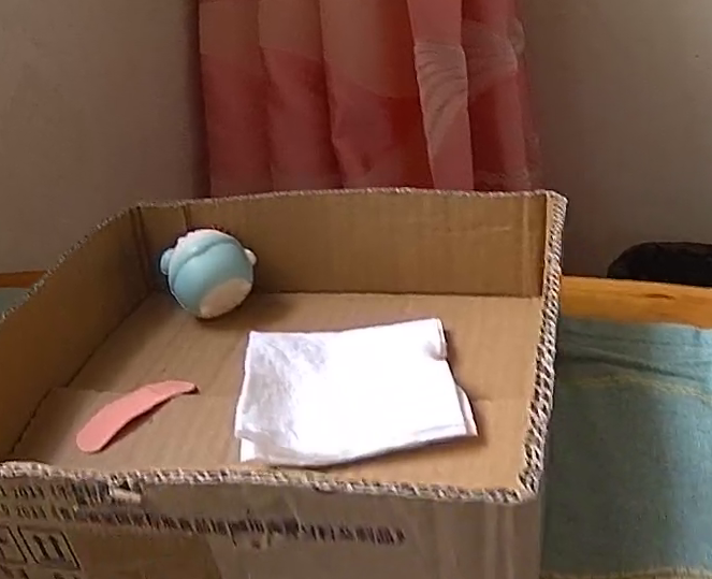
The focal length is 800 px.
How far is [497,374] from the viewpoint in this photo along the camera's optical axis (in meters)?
0.37

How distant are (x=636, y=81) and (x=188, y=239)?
90.8 centimetres

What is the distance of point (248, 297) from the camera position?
1.549 feet

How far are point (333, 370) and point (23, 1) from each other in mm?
458

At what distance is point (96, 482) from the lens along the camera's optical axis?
0.23m

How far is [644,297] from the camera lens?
0.46 metres

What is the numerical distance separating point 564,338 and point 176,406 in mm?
202

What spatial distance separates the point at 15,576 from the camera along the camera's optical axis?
0.27 metres

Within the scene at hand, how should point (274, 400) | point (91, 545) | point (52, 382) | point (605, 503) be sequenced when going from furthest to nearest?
1. point (52, 382)
2. point (274, 400)
3. point (605, 503)
4. point (91, 545)

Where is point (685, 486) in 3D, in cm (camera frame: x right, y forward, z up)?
(13.7, 30.6, -8.0)

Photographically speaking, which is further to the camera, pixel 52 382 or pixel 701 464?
pixel 52 382

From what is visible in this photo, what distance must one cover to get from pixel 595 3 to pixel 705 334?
845 millimetres

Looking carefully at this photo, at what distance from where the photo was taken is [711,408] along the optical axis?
1.158ft

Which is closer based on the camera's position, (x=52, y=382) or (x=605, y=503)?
(x=605, y=503)

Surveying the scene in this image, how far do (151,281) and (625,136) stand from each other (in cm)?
90.3

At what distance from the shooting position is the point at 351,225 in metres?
0.45

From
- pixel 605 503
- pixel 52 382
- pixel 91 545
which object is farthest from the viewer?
pixel 52 382

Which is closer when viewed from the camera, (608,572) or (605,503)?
(608,572)

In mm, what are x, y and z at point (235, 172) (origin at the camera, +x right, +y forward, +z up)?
(-140, 916, 137)

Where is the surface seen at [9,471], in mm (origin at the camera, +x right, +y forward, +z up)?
(-115, 240, -53)

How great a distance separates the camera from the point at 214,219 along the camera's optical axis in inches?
18.28

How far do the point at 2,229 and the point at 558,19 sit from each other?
85.2cm

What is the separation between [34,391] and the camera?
1.242 feet
